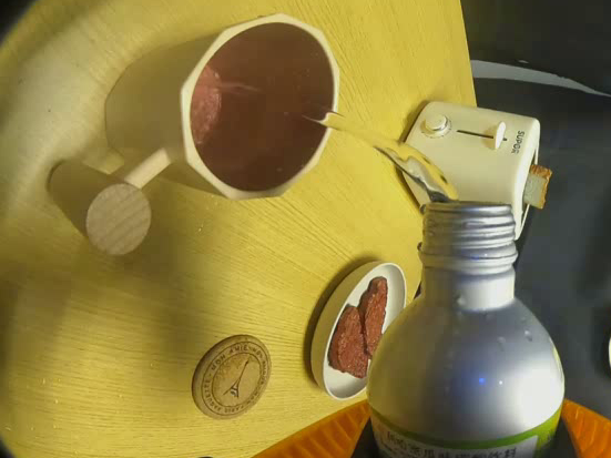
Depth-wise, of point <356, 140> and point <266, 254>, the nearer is point <266, 254>.
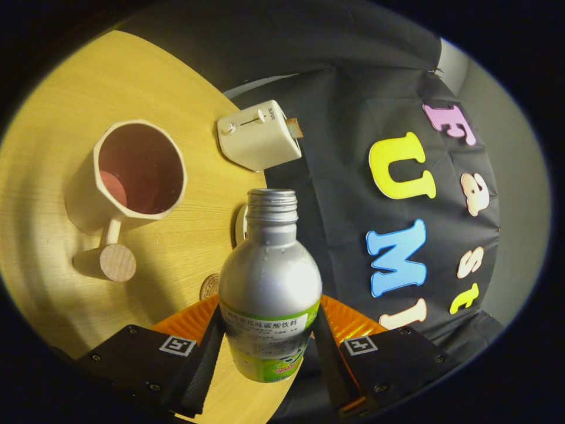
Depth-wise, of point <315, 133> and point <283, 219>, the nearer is point <283, 219>.
